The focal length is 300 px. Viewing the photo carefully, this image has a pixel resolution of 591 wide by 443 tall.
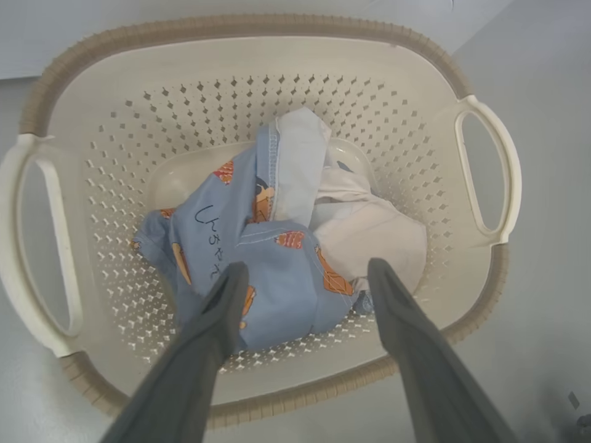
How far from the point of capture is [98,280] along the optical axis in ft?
0.602

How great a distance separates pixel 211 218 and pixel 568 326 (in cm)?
47.6

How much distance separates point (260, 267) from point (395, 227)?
125mm

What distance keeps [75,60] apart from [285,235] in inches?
5.84

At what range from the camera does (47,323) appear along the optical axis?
138 mm

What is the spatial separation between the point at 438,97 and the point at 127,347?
268mm

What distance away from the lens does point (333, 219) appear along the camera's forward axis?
9.15 inches

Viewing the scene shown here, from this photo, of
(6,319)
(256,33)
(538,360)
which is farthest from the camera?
(538,360)

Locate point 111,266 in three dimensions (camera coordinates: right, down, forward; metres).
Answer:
(-0.117, 0.029, 0.200)

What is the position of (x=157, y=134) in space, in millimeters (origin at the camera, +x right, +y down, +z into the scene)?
(-105, -67, 236)

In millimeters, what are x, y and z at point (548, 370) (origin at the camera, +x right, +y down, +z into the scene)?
(324, 193, 362)

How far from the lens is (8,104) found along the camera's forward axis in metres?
0.269

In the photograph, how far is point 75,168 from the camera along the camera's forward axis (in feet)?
0.576

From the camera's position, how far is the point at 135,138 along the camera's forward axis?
0.222 m

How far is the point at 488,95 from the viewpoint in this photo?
385 mm

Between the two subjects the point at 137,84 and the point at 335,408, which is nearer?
the point at 137,84

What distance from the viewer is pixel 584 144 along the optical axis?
1.379 feet

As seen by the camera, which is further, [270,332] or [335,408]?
[335,408]

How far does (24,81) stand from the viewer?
0.891ft

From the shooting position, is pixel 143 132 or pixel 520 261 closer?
pixel 143 132

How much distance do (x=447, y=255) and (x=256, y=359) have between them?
167 millimetres

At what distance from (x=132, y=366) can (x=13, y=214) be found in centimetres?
9.8

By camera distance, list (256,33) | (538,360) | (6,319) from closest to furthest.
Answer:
(256,33) < (6,319) < (538,360)
